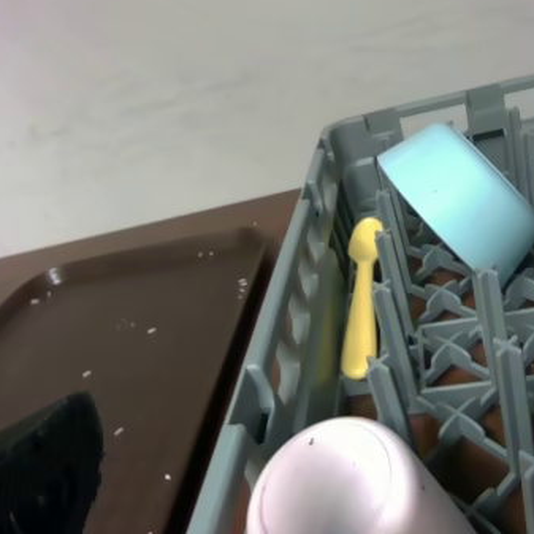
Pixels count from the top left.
the light blue cup near (452, 186) depth:
30.2 cm
lateral move to align with the light blue cup near (452, 186):
right by 6.2 cm
the pale yellow spoon near (360, 330) distance from fingertips:
24.2 cm
